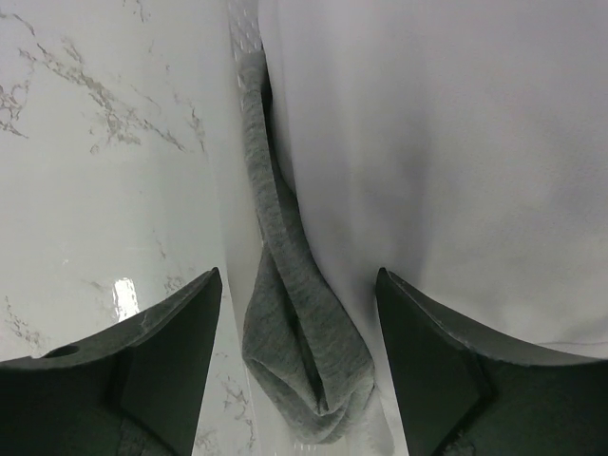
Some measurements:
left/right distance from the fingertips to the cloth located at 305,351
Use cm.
0.3 cm right
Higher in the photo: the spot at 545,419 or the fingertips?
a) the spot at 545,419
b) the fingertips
b
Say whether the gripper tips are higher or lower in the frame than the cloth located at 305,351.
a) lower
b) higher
b
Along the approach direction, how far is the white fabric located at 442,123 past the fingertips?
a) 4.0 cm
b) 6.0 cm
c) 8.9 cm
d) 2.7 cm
a
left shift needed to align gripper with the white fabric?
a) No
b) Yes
a
